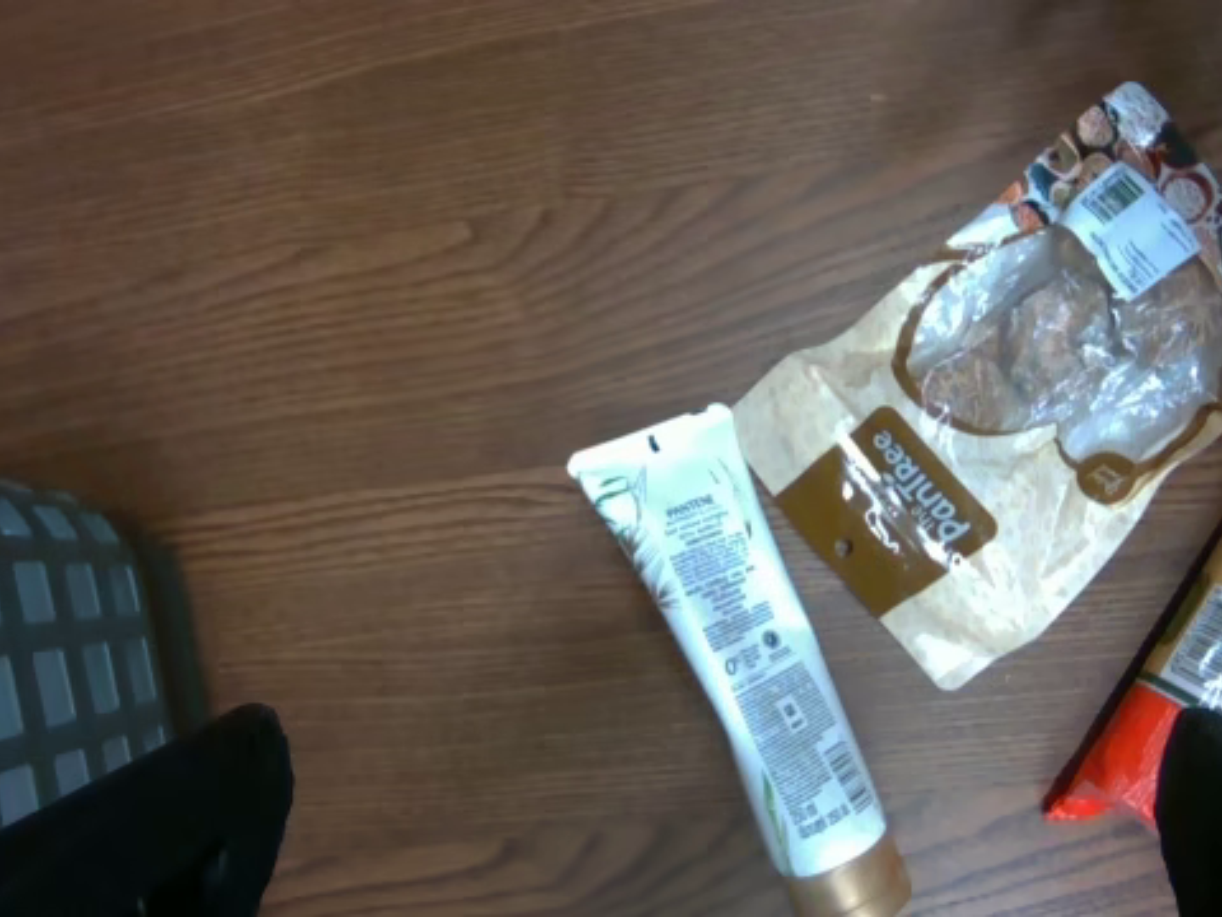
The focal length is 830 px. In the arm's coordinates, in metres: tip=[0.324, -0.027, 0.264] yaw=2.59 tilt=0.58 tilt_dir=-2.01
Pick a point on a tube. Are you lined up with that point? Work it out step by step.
Tube: at (665, 480)
Going straight down, the gripper lands at: (753, 618)
Gap right in the image: about -0.036 m
Gap up in the image: about 0.057 m
Image right, in the arm's axes = (cos(yaw), sin(yaw)) = (cos(2.59), sin(2.59)) = (-0.852, 0.524)
Image up, in the arm's axes = (-sin(yaw), cos(yaw)) = (-0.524, -0.852)
Move = gap right * image right + gap up * image up = -0.036 * (-0.852, 0.524) + 0.057 * (-0.524, -0.852) = (0.001, -0.067) m
New position = tip + move = (0.324, -0.027) + (0.001, -0.067) = (0.325, -0.094) m
Distance to move = sqrt(0.001^2 + (-0.067)^2) = 0.067 m
Lined up (within 0.02 m)? 0.067 >= 0.02, so no
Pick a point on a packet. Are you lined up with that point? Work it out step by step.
Packet: at (966, 441)
Going straight down, the gripper lands at: (753, 618)
Gap right in the image: about 0.086 m
Gap up in the image: about 0.072 m
Image right, in the arm's axes = (cos(yaw), sin(yaw)) = (cos(2.59), sin(2.59)) = (-0.852, 0.524)
Image up, in the arm's axes = (-sin(yaw), cos(yaw)) = (-0.524, -0.852)
Move = gap right * image right + gap up * image up = 0.086 * (-0.852, 0.524) + 0.072 * (-0.524, -0.852) = (-0.111, -0.016) m
New position = tip + move = (0.324, -0.027) + (-0.111, -0.016) = (0.213, -0.043) m
Distance to move = sqrt((-0.111)^2 + (-0.016)^2) = 0.112 m
Lined up (within 0.02 m)? 0.112 >= 0.02, so no
